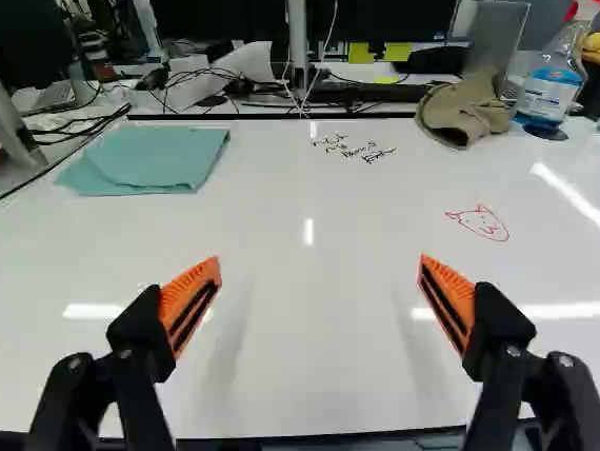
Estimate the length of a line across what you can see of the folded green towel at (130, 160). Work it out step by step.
Physical size ≈ 26.5 cm
Edge pixels: (75, 160), (218, 160)
Size in pixels = 218 - 75 = 143 px
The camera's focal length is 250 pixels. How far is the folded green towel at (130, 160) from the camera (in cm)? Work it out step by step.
Distance = focal length * physical size / size in pixels = 250 * 26.5 / 143 = 46.3 cm
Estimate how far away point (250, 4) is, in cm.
62.2
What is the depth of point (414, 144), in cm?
52.6
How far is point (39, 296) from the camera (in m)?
0.255
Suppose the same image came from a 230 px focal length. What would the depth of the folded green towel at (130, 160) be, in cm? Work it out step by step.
Distance = focal length * physical size / size in pixels = 230 * 26.5 / 143 = 42.6 cm
